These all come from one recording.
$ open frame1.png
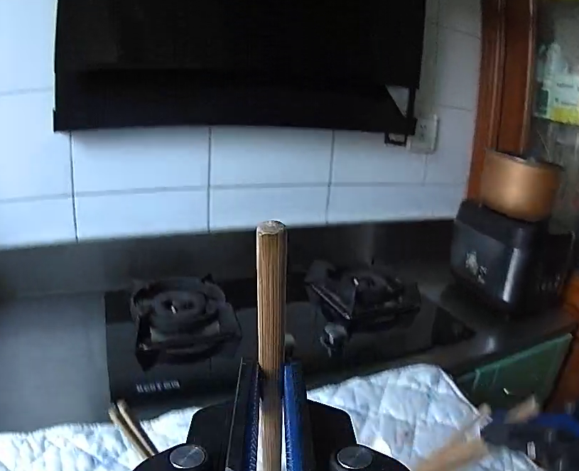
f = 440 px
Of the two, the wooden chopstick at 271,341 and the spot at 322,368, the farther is the spot at 322,368.
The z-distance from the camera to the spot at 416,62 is 1059 millimetres.
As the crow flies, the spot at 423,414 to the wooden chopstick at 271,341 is 584 millimetres.
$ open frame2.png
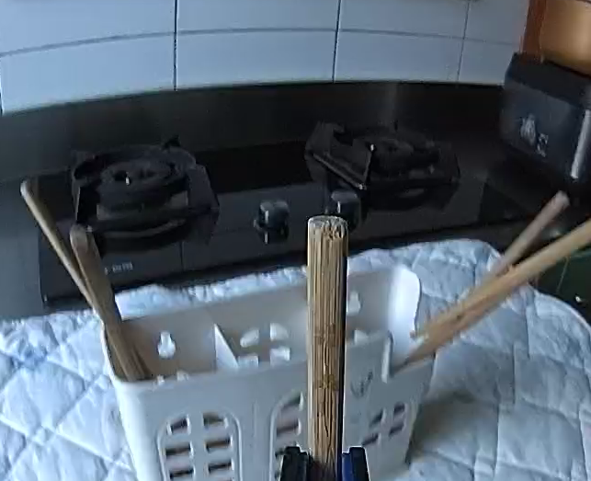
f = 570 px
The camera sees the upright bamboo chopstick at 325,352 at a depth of 111 millimetres.
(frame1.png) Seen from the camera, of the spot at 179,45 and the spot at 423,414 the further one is the spot at 179,45.
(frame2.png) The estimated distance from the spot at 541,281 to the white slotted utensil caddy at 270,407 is 691 millimetres.
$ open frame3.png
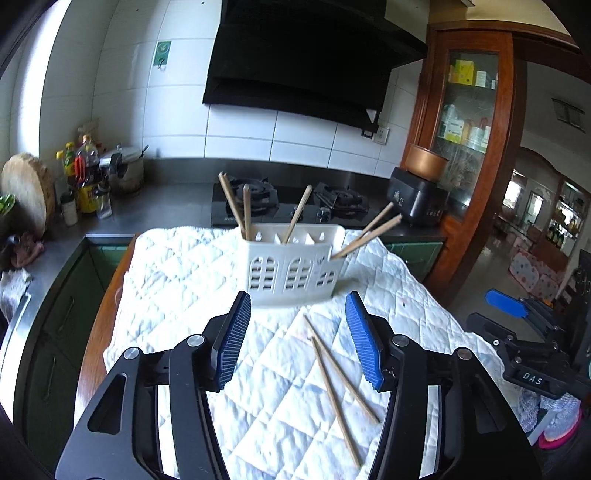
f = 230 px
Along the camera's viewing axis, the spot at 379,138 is 1200 millimetres out.
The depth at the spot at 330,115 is 995 millimetres.
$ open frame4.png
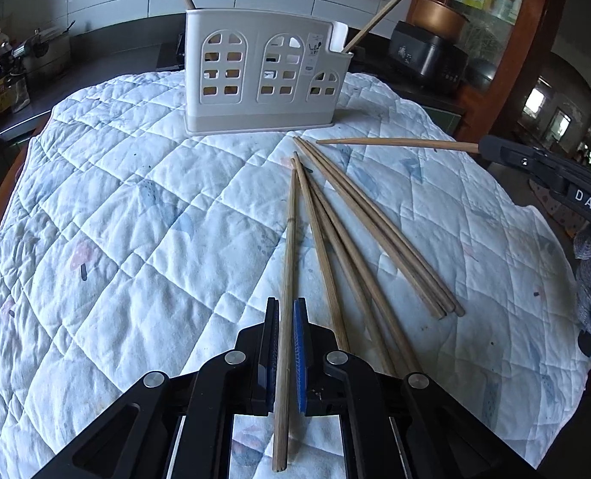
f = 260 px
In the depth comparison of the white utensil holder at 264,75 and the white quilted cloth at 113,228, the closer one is the white quilted cloth.
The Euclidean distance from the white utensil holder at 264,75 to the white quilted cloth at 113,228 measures 207 millimetres.
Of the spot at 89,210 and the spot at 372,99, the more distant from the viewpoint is the spot at 372,99.
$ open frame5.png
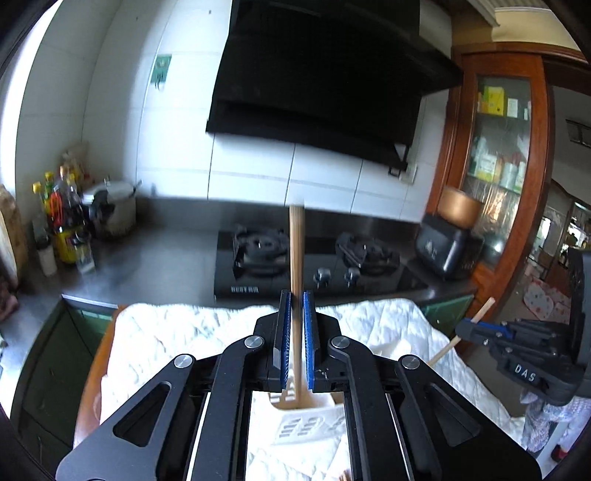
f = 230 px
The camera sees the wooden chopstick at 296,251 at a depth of 112 millimetres.
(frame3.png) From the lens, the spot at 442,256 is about 1065 millimetres away.
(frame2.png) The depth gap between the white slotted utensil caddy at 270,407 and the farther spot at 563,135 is 650 millimetres.
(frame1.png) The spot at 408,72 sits 1060 millimetres from the camera.
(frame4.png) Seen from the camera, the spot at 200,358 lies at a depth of 132 millimetres.
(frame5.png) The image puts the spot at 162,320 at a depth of 373 millimetres.
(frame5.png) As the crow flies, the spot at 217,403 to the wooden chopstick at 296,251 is 78 millimetres.
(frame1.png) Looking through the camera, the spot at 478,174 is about 1317 millimetres away.
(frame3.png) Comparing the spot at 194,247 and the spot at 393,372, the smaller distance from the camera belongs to the spot at 393,372.
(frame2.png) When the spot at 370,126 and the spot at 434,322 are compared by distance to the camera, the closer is the spot at 434,322.
